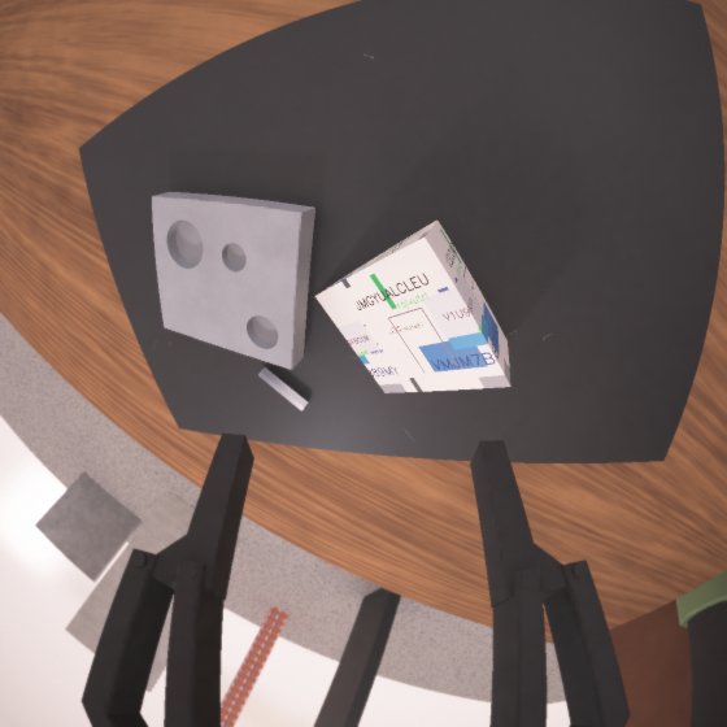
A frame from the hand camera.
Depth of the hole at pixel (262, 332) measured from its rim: 0.6 centimeters
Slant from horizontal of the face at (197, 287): 0°
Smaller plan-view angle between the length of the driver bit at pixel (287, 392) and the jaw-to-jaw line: 36°
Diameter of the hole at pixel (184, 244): 2.8 centimeters
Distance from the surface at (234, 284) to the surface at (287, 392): 7.3 centimeters
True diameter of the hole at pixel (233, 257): 1.5 centimeters
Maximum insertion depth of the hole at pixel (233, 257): 0.5 centimeters
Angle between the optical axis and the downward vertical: 36°
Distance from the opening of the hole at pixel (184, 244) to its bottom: 0.8 centimeters
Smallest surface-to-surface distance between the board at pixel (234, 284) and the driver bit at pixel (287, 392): 1.3 centimeters
